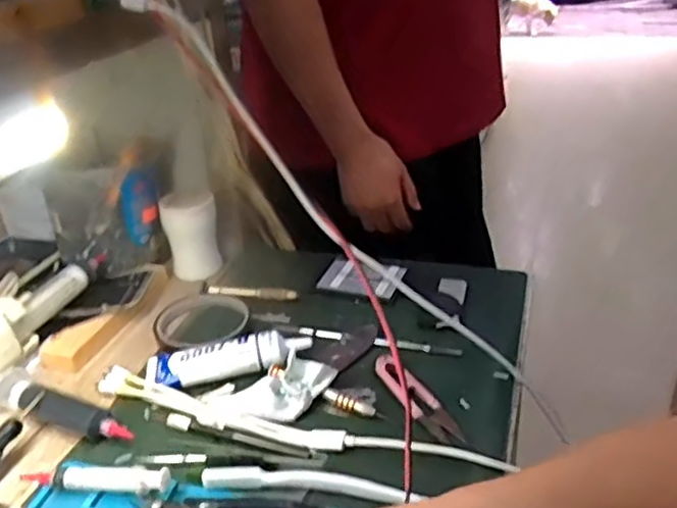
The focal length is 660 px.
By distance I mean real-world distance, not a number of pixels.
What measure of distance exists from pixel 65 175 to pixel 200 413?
27.5 centimetres

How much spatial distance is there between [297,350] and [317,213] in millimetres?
110

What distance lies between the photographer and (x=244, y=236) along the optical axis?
0.711 meters

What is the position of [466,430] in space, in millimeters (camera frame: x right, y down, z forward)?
(91, 126, 473)

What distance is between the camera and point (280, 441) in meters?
0.469

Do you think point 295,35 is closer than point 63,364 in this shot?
No

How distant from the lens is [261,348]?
1.746 ft

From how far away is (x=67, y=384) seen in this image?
548mm

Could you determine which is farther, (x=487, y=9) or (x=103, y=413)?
(x=487, y=9)

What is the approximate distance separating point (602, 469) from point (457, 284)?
0.978 feet

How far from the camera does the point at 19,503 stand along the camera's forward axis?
1.399 ft

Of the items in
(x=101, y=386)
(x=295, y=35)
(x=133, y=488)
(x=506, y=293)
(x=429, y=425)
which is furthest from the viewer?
(x=295, y=35)

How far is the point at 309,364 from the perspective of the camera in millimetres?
509

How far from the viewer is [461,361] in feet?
1.746

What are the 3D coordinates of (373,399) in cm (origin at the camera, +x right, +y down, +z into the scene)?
(2.7, 11.1, 50.8)

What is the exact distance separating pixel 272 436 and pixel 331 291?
0.632ft

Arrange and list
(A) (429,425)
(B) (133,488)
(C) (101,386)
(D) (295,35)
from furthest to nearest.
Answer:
(D) (295,35) → (C) (101,386) → (A) (429,425) → (B) (133,488)

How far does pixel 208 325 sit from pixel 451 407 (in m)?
0.241

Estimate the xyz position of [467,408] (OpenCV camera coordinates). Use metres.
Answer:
(0.095, 0.114, 0.489)

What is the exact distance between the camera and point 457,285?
62.1 centimetres

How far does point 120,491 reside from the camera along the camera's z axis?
0.429 m

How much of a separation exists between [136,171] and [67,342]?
0.177m

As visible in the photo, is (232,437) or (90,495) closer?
(90,495)
